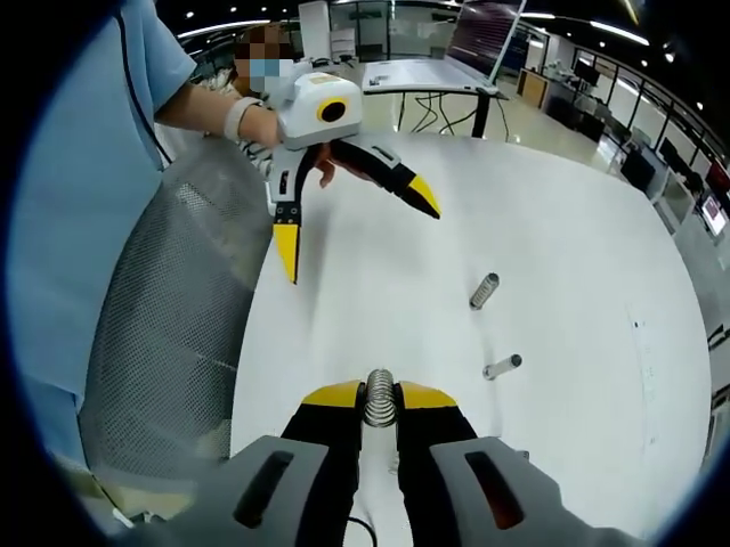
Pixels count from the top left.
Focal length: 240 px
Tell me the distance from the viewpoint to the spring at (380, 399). The camera is 10.5 centimetres from the spring at (380, 399).
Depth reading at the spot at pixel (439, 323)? The depth is 24.6 centimetres.
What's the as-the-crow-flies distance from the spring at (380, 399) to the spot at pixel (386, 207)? My estimate is 28.6 centimetres.
